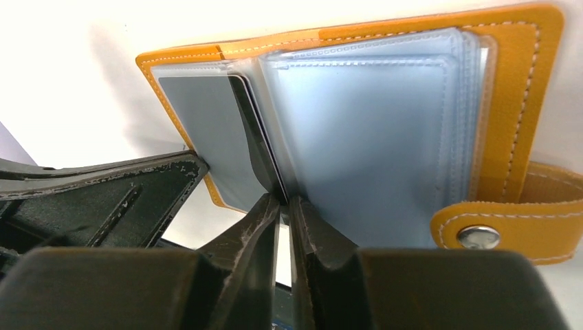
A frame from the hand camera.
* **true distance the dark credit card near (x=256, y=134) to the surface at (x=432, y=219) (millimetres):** 78
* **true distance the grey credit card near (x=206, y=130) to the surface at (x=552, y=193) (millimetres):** 140
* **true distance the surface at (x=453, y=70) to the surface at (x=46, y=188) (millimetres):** 168
